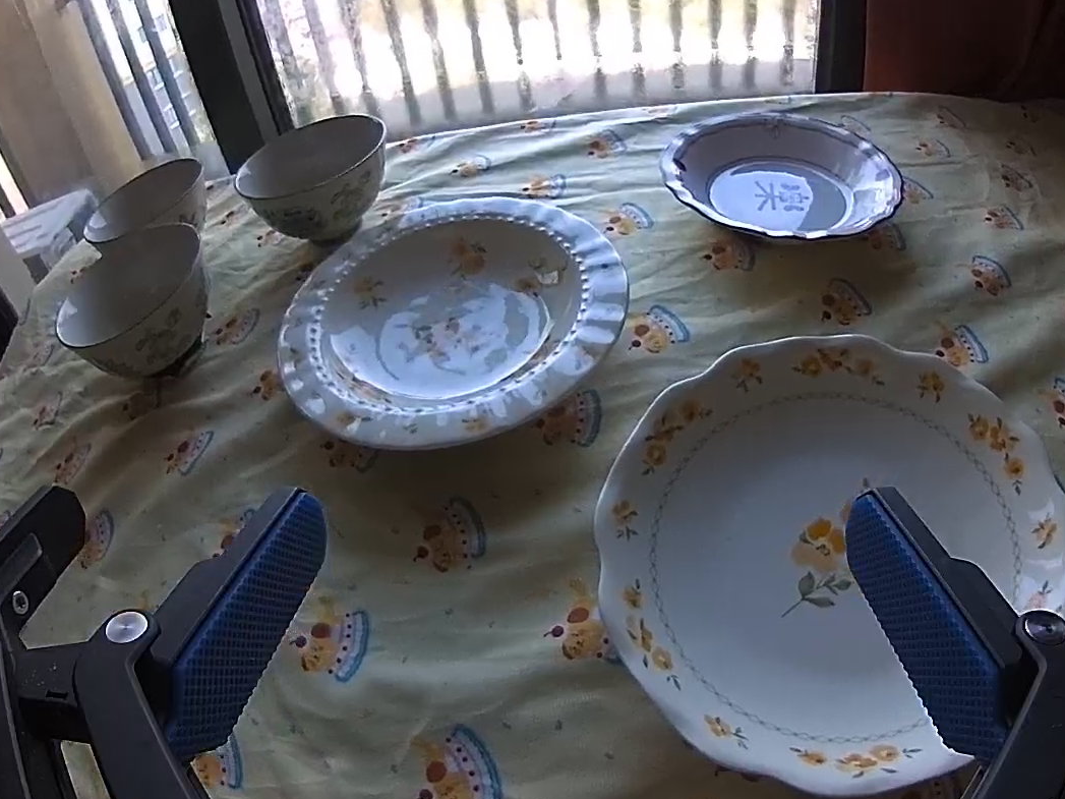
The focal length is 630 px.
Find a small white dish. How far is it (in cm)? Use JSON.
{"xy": [463, 317], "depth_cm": 37.9}
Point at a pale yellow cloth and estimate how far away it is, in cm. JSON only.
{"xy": [468, 688], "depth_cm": 22.1}
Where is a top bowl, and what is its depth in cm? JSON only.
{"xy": [310, 207], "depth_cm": 40.6}
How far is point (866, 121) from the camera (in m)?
0.541
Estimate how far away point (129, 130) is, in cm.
208.2
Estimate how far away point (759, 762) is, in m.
0.163
